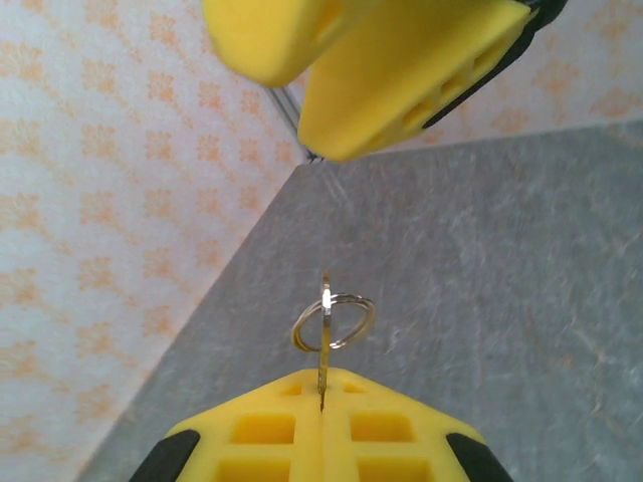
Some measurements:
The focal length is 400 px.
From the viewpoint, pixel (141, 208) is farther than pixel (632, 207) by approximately 21 centimeters.
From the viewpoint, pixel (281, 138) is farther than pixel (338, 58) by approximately 74 centimeters.
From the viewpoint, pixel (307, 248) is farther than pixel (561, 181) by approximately 16 centimeters.
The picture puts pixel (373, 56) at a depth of 10 centimeters.
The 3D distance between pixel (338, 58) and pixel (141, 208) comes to 59 centimeters.
